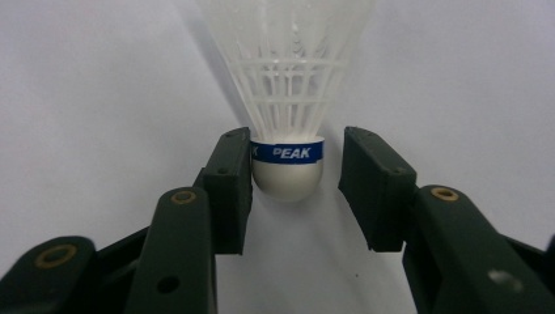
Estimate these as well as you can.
Query: Which is nearer to us in this shot, point (329, 162) or the shuttlecock near (288, 168)?
Result: The shuttlecock near (288, 168)
Query: Point (102, 100) — depth in inches?
Result: 4.7 inches
Query: What is the distance between the camera and point (346, 173) in inches?
Result: 3.8 inches
Query: depth of point (517, 39)
Give it in inches.
Result: 4.5 inches
Query: From where this photo was taken, how far away is point (338, 143) in inches?
Result: 4.5 inches
Query: How long would a straight line from point (338, 143) to the shuttlecock near (288, 168) be in inches?
Result: 1.6 inches
Query: does point (331, 135) exceed 9 inches in distance from the camera
(yes/no)
Result: No
Query: how far away is point (393, 85) from the camera in this shot
Give it in inches.
Result: 4.6 inches
